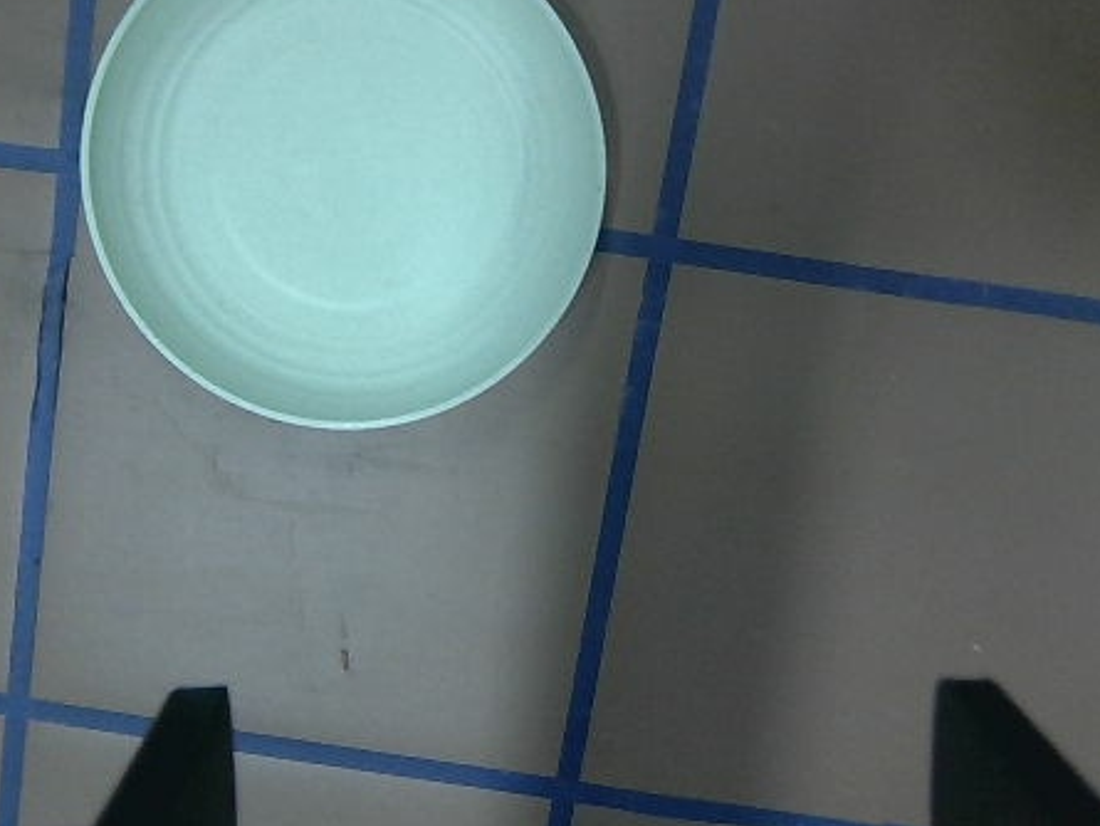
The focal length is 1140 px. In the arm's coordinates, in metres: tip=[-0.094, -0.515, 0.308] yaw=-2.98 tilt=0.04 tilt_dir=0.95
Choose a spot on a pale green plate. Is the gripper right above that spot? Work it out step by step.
Pale green plate: pixel (344, 147)
Where the gripper would land: (541, 348)
Gap right in the picture ≈ -0.078 m
Gap up in the picture ≈ 0.079 m
Picture right, in the arm's axes = (cos(yaw), sin(yaw)) = (cos(-2.98), sin(-2.98)) = (-0.987, -0.161)
Picture up, in the arm's axes = (-sin(yaw), cos(yaw)) = (0.161, -0.987)
Move = gap right · picture right + gap up · picture up = -0.078 · (-0.987, -0.161) + 0.079 · (0.161, -0.987) = (0.090, -0.065) m
Target = tip + move = (-0.094, -0.515) + (0.090, -0.065) = (-0.004, -0.580) m
Distance to move = √(0.090² + (-0.065)²) = 0.111 m
Lined up (within 0.02 m)? 0.111 ≥ 0.02, so no
